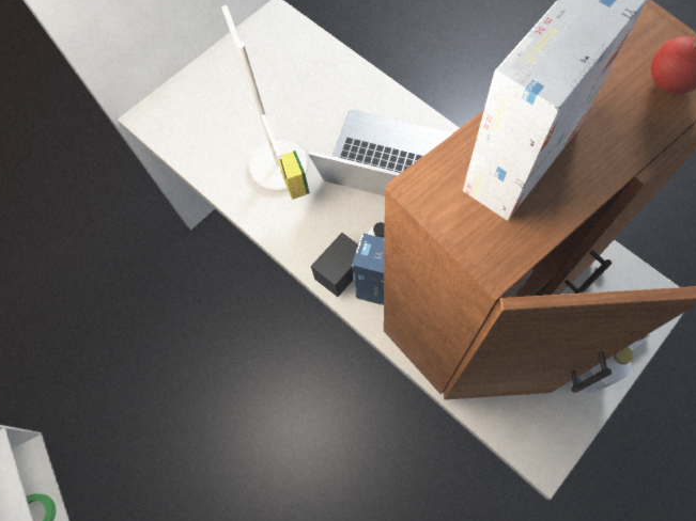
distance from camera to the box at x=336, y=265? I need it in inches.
about 47.2 inches
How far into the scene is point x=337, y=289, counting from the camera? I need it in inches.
about 47.8 inches
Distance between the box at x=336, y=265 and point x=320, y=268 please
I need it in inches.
about 1.3 inches
